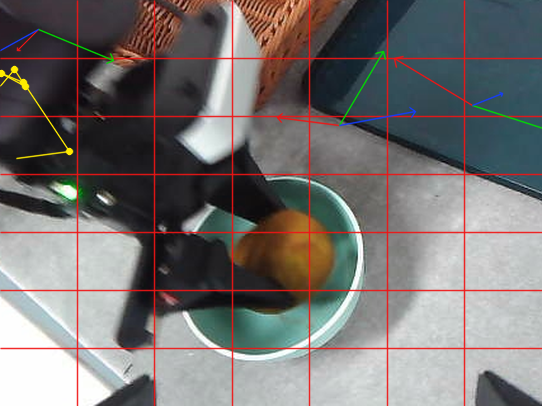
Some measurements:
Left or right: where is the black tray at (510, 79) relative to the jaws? Right.
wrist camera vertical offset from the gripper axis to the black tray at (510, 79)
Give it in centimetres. 4.1 cm up.
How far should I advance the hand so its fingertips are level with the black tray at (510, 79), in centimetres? 32.0 cm.
